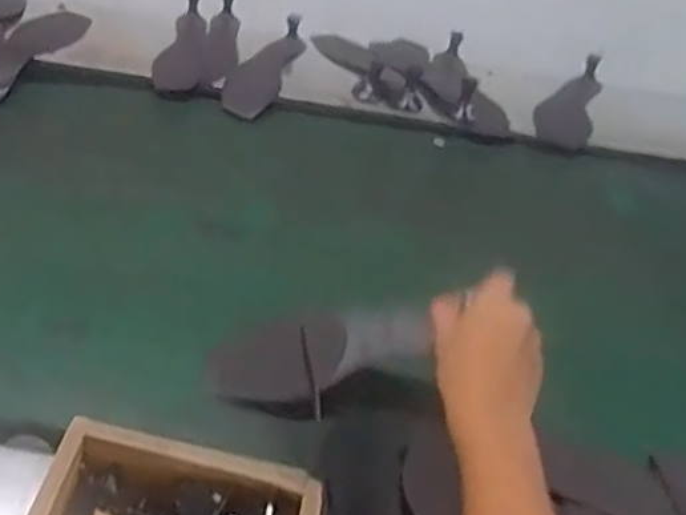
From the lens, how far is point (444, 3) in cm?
195.2

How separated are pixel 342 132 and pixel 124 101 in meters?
0.293

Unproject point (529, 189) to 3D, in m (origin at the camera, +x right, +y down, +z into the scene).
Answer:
(0.230, -0.092, 1.011)

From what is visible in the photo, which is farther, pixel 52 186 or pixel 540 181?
pixel 540 181

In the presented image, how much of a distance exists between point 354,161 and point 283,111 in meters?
0.122

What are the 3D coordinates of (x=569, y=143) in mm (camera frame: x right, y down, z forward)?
(292, -158, 1055)

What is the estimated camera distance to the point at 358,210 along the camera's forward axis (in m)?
0.911

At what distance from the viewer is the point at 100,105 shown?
37.39 inches

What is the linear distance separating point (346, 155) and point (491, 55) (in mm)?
1184

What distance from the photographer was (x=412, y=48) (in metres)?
1.194

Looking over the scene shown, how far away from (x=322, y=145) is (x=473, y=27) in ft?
3.825

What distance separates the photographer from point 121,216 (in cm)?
82.1

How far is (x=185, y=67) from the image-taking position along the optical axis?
101.9 cm

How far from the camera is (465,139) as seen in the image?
1060 mm

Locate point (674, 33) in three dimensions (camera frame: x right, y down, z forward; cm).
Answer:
(78.9, -55.2, 193.4)

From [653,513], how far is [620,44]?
153.0 cm

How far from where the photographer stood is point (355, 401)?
0.633 metres

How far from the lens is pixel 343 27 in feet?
6.435

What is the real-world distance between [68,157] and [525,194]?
0.571m
